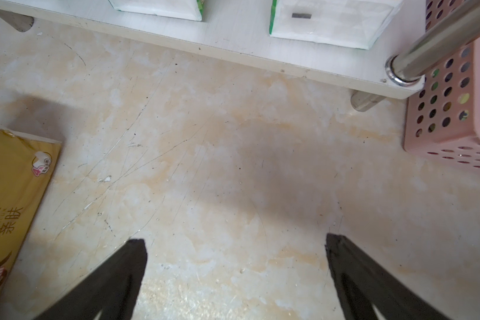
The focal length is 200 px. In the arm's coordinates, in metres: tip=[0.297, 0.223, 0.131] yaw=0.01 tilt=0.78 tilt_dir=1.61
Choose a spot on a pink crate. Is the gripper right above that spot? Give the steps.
Pink crate: pixel (447, 135)
Going straight down, the gripper lands at: (238, 230)
Error right in the image ~ 0.185 m
Error up in the image ~ 0.079 m
Image right, in the arm's axes = (cos(yaw), sin(yaw)) = (cos(0.01), sin(0.01)) = (1.000, 0.010)
Image up, in the arm's axes = (-sin(yaw), cos(yaw)) = (-0.010, 1.000)
Move = error right * image right + error up * image up = 0.185 * (1.000, 0.010) + 0.079 * (-0.010, 1.000) = (0.184, 0.081) m
Goal = tip + move = (0.297, 0.223) + (0.184, 0.081) = (0.481, 0.304) m
Distance to move = sqrt(0.184**2 + 0.081**2) = 0.201 m
Lined up (within 0.02 m)? 0.201 >= 0.02, so no
